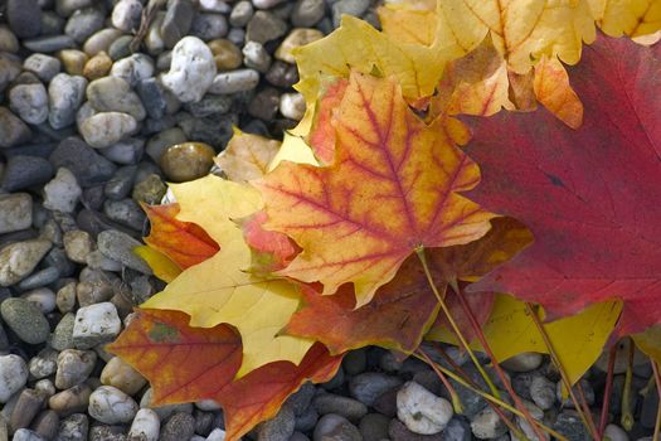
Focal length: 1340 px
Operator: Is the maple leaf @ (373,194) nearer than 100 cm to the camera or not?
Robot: Yes.
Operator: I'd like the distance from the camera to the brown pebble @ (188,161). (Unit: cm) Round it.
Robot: Roughly 65 cm from the viewpoint.
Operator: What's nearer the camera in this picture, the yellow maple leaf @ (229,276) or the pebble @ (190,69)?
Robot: Closer: the yellow maple leaf
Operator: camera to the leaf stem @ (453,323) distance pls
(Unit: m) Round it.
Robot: Depth: 0.52 m.
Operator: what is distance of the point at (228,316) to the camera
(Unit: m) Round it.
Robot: 0.54 m or so.
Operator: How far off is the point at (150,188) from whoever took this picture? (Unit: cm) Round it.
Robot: I'd estimate 64 cm.
